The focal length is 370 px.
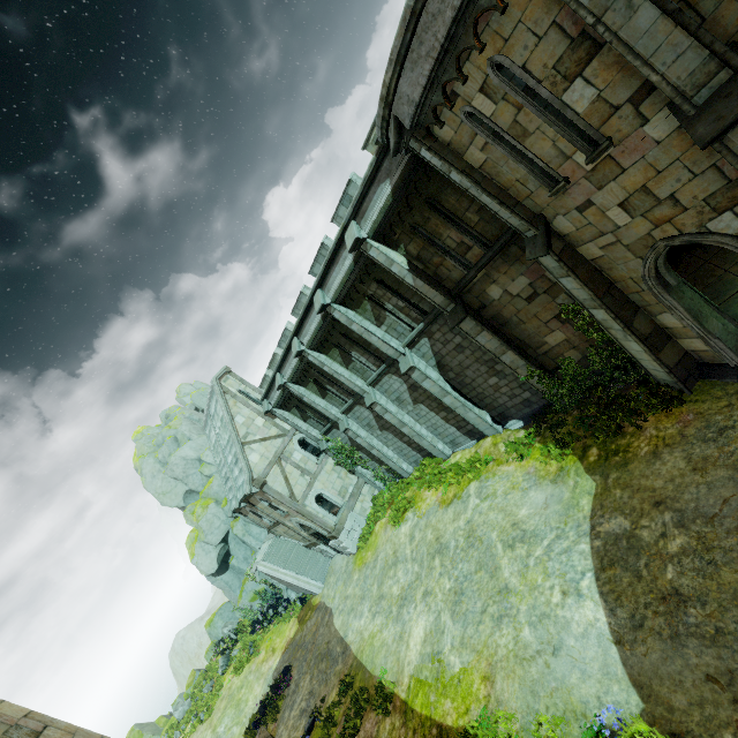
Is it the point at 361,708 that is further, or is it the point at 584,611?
the point at 361,708

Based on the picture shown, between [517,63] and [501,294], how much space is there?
690 centimetres

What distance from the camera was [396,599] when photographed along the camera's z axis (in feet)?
51.3

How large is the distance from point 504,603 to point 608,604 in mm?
2916

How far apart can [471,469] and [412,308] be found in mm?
7178

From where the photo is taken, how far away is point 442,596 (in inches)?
492

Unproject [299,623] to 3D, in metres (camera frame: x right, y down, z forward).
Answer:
(-4.56, 16.61, 24.11)

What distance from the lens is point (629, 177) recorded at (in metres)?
6.85

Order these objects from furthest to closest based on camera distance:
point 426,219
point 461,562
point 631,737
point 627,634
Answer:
point 461,562 → point 426,219 → point 627,634 → point 631,737

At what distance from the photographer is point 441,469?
58.4 feet

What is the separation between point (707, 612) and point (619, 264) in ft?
23.0

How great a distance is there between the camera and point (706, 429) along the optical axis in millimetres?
8602

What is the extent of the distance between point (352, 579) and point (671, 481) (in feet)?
57.0

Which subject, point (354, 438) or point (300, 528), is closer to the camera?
point (354, 438)

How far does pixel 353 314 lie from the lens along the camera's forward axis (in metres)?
15.6

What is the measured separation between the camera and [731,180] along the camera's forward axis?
6156mm

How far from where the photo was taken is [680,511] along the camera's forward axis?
7.95 m

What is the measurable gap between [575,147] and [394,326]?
9.31 metres

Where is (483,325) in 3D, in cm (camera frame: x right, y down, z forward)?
(399, -150, 1284)

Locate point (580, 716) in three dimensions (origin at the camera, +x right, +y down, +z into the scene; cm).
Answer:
(412, 676, 718)

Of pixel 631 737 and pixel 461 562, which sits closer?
pixel 631 737

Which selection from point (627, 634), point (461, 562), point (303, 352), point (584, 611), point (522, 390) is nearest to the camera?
point (627, 634)

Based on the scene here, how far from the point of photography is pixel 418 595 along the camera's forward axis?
1415cm
